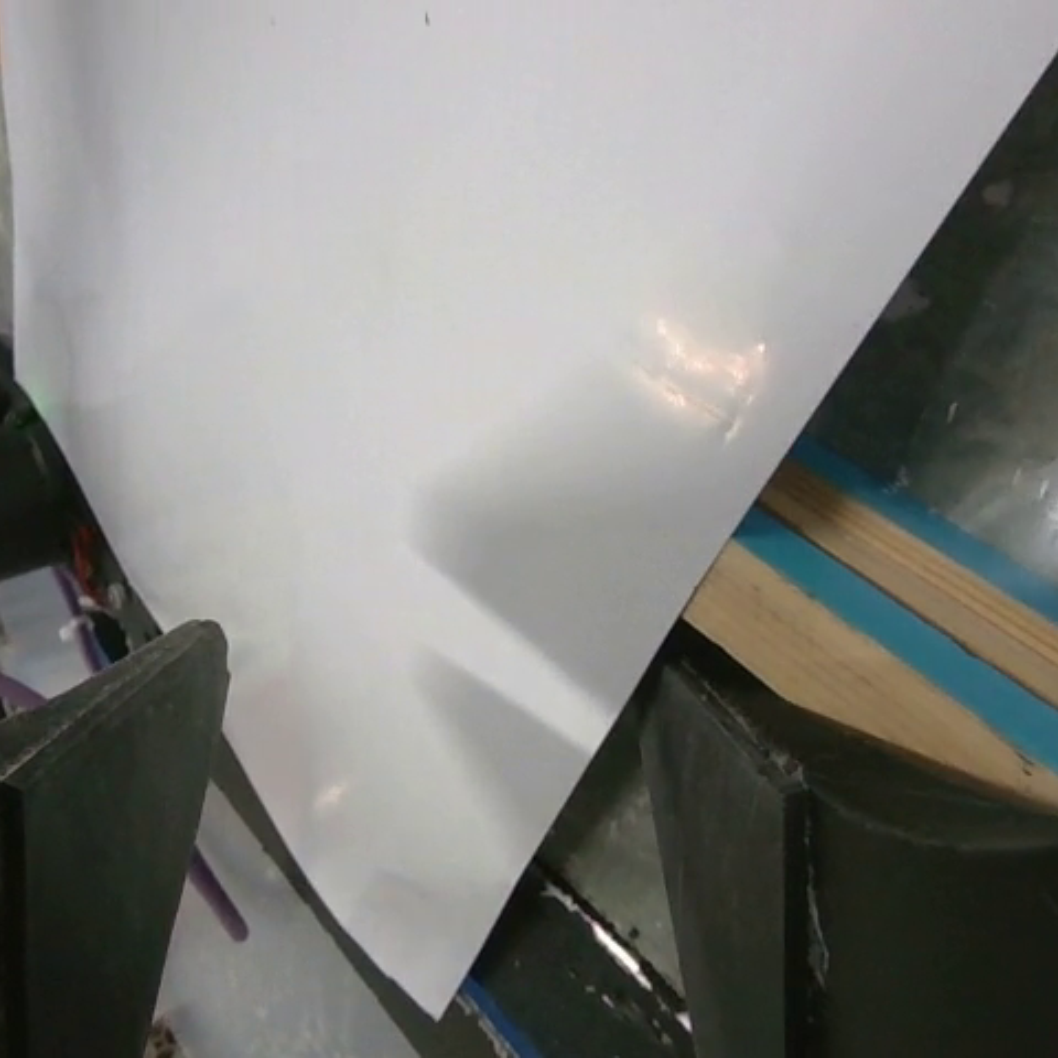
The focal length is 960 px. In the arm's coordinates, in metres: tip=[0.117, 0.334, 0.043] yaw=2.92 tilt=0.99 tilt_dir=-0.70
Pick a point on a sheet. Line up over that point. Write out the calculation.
Sheet: pixel (466, 254)
Where the gripper would land: (538, 600)
Gap right in the image ≈ -0.020 m
Gap up in the image ≈ 0.054 m
Image right, in the arm's axes = (cos(yaw), sin(yaw)) = (cos(2.92), sin(2.92)) = (-0.976, 0.220)
Image up, in the arm's axes = (-sin(yaw), cos(yaw)) = (-0.220, -0.976)
Move = gap right × image right + gap up × image up = -0.020 × (-0.976, 0.220) + 0.054 × (-0.220, -0.976) = (0.008, -0.057) m
Goal = tip + move = (0.117, 0.334) + (0.008, -0.057) = (0.125, 0.277) m
Distance to move = √(0.008² + (-0.057)²) = 0.058 m
Lined up to begin with (within 0.02 m)? 0.058 ≥ 0.02, so no
